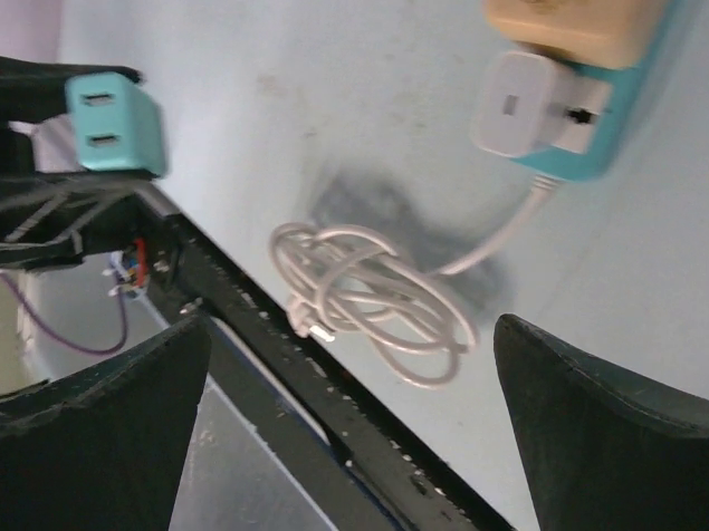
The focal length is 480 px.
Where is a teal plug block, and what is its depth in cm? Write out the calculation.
Location: (113, 109)
Endpoints: (108, 73), (121, 168)
Size in pixels = sqrt((121 - 108)^2 + (168 - 73)^2) = 96 px
Physical size: about 4.1 cm
Distance = focal length * physical size / size in pixels = 480 * 4.1 / 96 = 20.5 cm
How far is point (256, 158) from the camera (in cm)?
42.0
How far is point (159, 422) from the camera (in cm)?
11.1
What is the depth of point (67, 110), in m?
0.232
